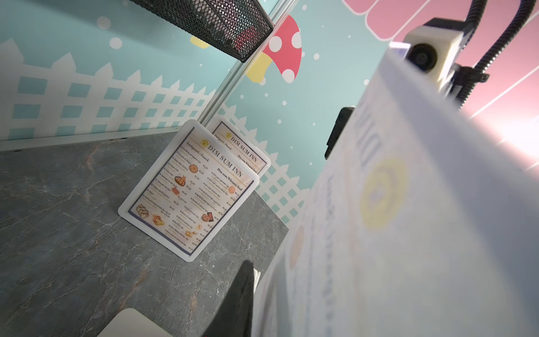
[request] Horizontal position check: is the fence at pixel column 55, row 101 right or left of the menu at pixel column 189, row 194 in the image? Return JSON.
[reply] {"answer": "left"}
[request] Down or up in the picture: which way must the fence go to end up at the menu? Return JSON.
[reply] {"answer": "down"}
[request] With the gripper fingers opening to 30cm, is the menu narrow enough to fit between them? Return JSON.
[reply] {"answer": true}
